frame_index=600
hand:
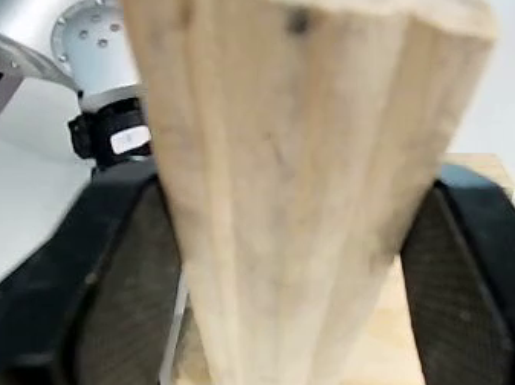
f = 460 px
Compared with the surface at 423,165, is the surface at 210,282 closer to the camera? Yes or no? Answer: No.
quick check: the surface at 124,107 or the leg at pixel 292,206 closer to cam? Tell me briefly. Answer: The leg at pixel 292,206 is closer.
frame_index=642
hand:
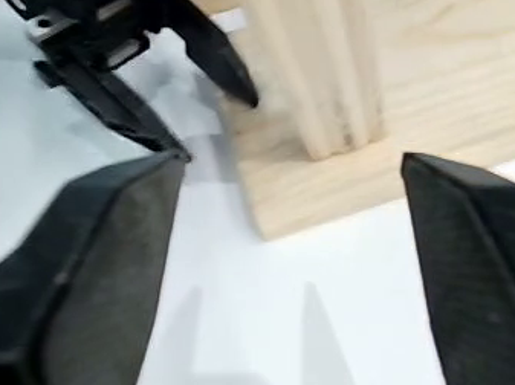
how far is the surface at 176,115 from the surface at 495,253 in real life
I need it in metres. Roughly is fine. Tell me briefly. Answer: They're about 0.22 metres apart.
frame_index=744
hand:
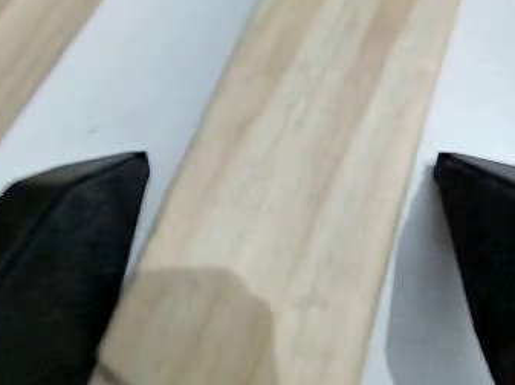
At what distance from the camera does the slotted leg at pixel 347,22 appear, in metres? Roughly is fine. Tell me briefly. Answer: The slotted leg at pixel 347,22 sits about 0.09 metres away.
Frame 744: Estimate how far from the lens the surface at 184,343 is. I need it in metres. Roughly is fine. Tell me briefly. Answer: Roughly 0.07 metres from the viewpoint.
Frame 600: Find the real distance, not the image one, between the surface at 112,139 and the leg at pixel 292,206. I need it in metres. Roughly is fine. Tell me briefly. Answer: It comes to 0.22 metres.
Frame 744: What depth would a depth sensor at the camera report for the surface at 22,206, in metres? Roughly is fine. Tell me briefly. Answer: Estimated at 0.07 metres.
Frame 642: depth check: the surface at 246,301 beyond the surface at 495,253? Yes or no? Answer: Yes.
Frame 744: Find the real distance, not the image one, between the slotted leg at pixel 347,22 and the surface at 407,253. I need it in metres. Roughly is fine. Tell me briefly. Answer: That's roughly 0.05 metres.
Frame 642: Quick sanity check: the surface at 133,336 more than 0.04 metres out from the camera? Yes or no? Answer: Yes.
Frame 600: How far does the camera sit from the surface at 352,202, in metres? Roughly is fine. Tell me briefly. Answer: Roughly 0.07 metres from the viewpoint.
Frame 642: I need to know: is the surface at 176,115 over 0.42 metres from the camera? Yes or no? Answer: No.
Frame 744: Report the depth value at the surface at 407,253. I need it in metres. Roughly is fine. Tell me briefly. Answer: Around 0.09 metres.
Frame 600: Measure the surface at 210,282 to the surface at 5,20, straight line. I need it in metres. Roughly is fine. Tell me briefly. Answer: Around 0.28 metres, point to point.
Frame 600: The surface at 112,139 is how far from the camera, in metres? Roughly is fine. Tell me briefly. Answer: It's 0.27 metres away.
